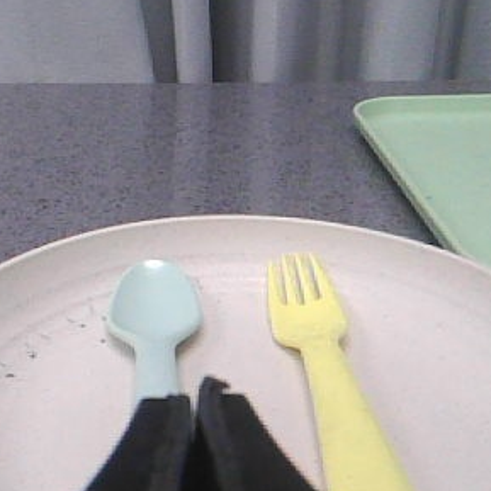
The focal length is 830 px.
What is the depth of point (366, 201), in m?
0.413
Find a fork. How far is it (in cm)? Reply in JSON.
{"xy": [369, 490], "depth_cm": 20.7}
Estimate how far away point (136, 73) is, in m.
0.631
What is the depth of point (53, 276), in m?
0.298
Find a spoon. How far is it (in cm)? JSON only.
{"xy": [153, 315], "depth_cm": 29.0}
